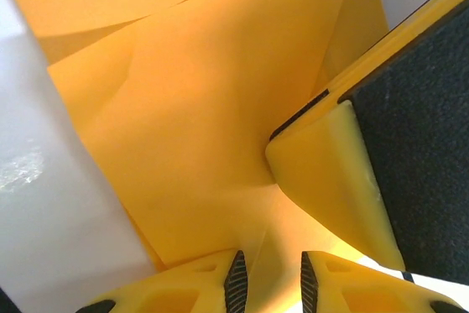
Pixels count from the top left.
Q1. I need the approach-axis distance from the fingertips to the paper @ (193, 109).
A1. 11 mm.

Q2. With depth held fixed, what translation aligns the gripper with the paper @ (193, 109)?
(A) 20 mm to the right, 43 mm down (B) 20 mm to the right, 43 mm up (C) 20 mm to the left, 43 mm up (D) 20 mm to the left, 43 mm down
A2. (C) 20 mm to the left, 43 mm up

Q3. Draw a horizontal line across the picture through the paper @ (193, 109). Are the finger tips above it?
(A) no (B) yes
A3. (A) no

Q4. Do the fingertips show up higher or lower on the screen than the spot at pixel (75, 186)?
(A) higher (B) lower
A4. (B) lower

